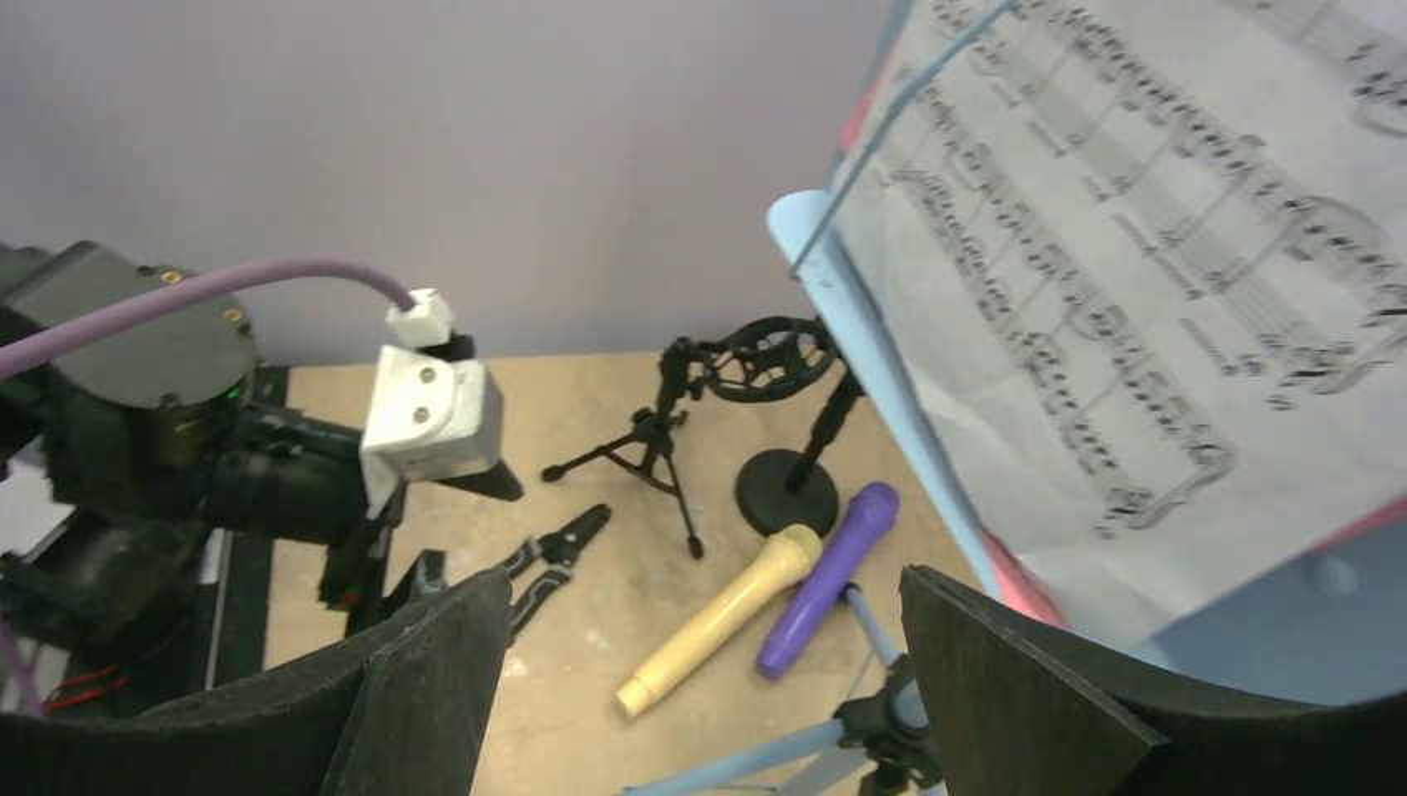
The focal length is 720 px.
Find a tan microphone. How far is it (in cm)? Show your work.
Pixel: (788, 556)
Endpoints: (627, 716), (812, 531)
Span in pixels = sqrt((812 - 627)^2 + (716 - 531)^2) = 262 px
True span: about 23.1 cm
Distance = focal length * true span / span in pixels = 720 * 23.1 / 262 = 63.5 cm
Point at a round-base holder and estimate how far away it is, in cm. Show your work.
Pixel: (774, 506)
Endpoints: (735, 491), (836, 494)
Span in pixels = sqrt((836 - 735)^2 + (494 - 491)^2) = 101 px
True span: about 10.7 cm
Distance = focal length * true span / span in pixels = 720 * 10.7 / 101 = 76.3 cm
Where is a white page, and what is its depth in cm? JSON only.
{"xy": [1120, 223], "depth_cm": 16.9}
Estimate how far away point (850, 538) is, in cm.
69.6
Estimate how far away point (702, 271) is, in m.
0.80
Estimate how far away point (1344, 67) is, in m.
0.13
